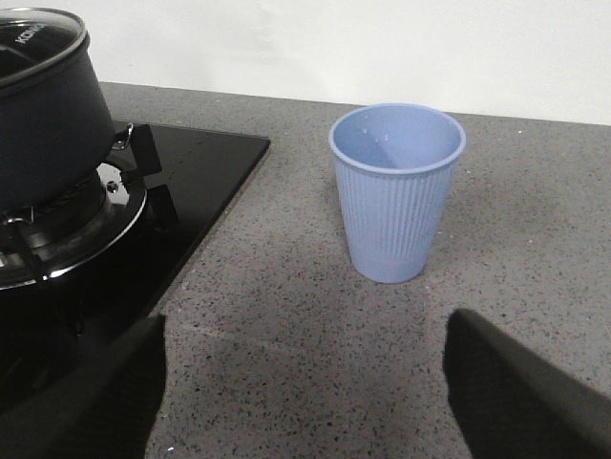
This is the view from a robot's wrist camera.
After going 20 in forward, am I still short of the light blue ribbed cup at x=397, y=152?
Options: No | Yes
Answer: No
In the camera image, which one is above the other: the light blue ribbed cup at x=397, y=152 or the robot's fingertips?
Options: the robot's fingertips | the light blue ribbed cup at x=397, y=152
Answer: the light blue ribbed cup at x=397, y=152
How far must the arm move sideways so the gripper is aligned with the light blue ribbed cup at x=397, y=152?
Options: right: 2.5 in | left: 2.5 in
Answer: right: 2.5 in
